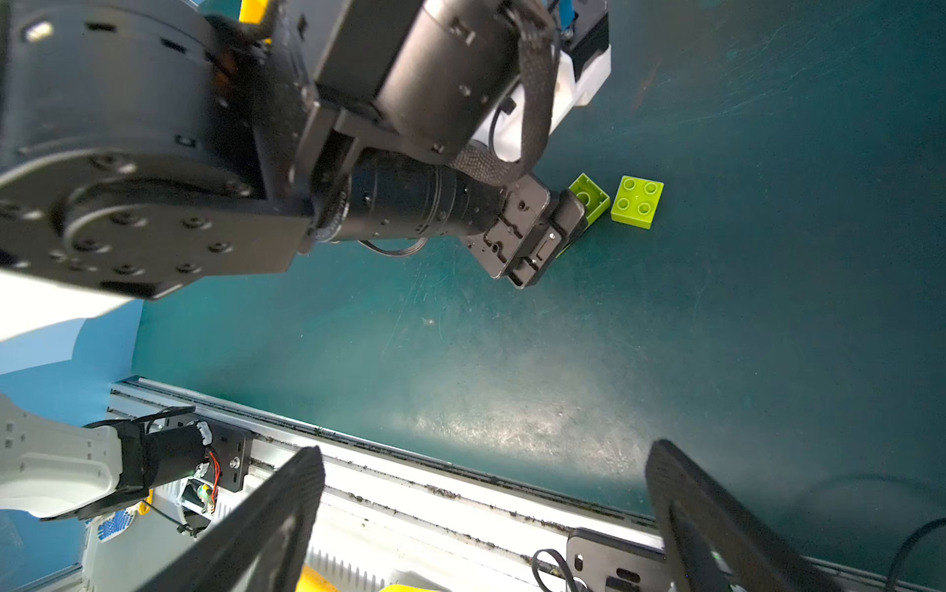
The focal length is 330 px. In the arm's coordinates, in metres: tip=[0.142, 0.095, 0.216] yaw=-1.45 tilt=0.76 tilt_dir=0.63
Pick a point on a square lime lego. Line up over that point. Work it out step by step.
Square lime lego: pixel (638, 192)
Going straight down, the gripper lands at: (580, 394)
Offset right in the picture ≈ 0.056 m
Offset up in the picture ≈ 0.153 m
Picture right, in the arm's axes = (cos(yaw), sin(yaw)) = (cos(-1.45), sin(-1.45)) = (0.121, -0.993)
Picture up, in the arm's axes = (-sin(yaw), cos(yaw)) = (0.993, 0.121)
Move = offset right * picture right + offset up * picture up = 0.056 * (0.121, -0.993) + 0.153 * (0.993, 0.121) = (0.159, -0.037) m
New position = tip + move = (0.142, 0.095) + (0.159, -0.037) = (0.301, 0.058) m
Length of the move = sqrt(0.159^2 + (-0.037)^2) = 0.163 m
Lined up before the move (within 0.02 m)? 0.163 >= 0.02, so no
